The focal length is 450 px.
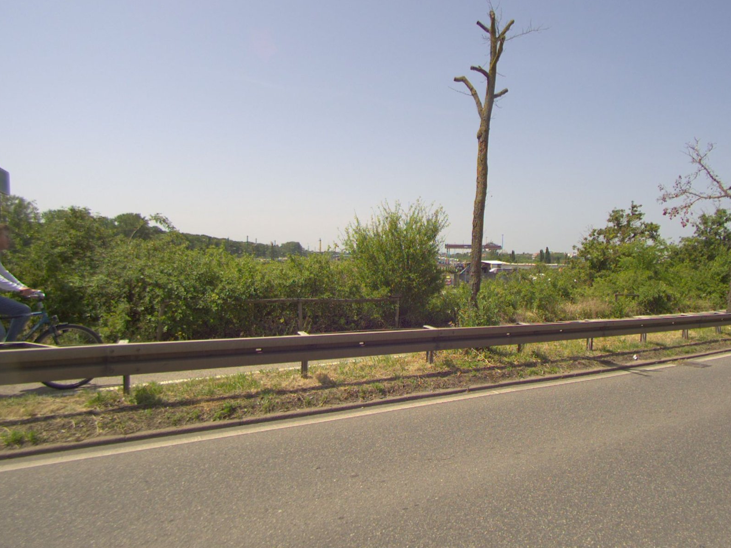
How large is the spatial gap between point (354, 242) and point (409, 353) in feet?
13.1

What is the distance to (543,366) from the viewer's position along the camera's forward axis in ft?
23.4

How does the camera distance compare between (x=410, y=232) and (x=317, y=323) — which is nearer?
(x=317, y=323)

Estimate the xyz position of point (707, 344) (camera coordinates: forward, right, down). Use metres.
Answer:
(10.13, 7.81, 1.55)

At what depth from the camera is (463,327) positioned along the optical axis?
6571 mm

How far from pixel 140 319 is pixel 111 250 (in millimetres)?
1660

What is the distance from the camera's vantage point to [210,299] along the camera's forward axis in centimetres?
784

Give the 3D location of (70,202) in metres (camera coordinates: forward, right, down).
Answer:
(8.47, -5.41, -1.25)

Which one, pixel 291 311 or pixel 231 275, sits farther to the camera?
pixel 291 311

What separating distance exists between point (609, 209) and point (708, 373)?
93.8 feet

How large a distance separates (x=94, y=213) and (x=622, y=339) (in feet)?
36.6

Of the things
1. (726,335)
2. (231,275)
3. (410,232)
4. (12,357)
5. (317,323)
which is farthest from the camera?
(726,335)

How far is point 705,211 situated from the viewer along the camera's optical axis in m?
33.2

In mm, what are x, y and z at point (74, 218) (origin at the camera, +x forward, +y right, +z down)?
(8011, -5032, -927)

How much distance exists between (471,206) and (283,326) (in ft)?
13.1

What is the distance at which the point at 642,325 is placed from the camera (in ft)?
30.1

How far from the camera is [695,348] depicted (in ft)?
31.9

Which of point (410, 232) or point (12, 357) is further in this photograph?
point (410, 232)

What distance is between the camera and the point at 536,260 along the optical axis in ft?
54.0

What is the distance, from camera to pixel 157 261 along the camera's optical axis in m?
7.98

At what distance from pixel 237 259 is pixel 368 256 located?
300 centimetres

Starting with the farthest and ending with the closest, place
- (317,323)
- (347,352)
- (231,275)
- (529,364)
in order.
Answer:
(317,323), (231,275), (529,364), (347,352)

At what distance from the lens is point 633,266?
22017 mm
